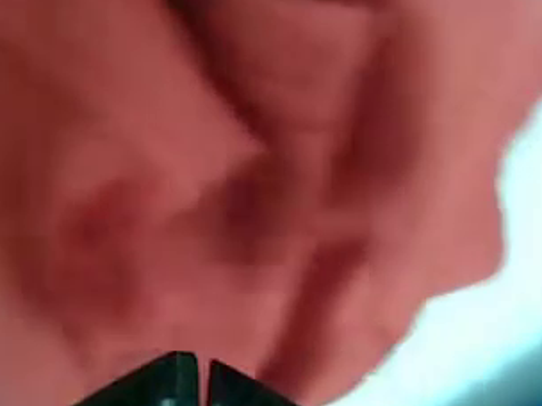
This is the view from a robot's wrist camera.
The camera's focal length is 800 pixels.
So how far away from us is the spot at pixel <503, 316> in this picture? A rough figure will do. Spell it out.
Six inches.
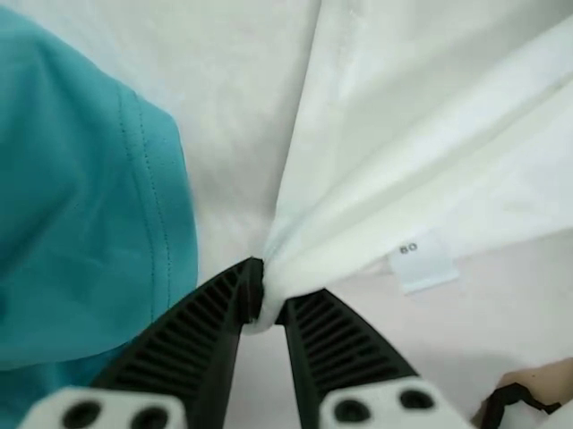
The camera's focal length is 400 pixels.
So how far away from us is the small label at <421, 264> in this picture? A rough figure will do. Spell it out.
Seven inches.
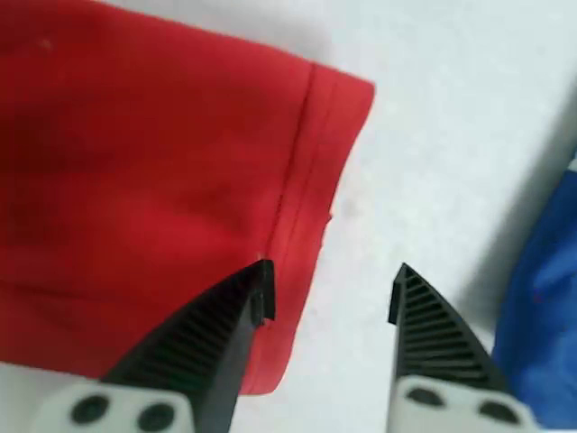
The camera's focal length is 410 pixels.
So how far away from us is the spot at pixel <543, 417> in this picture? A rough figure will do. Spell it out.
Six inches.
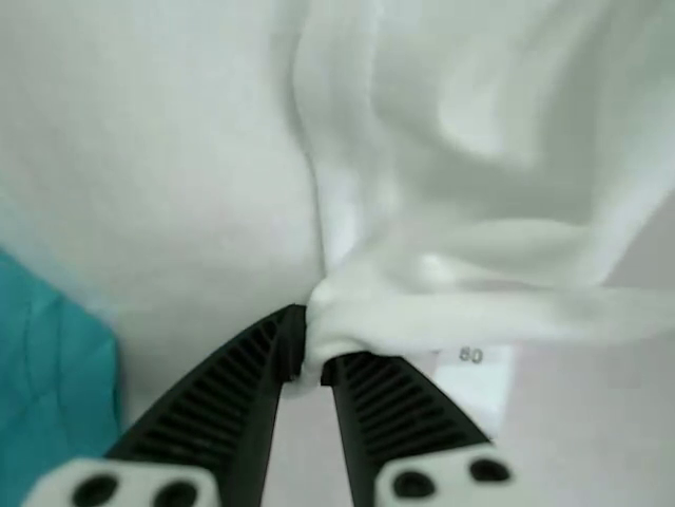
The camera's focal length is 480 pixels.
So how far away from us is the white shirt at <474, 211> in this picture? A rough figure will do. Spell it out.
Five inches.
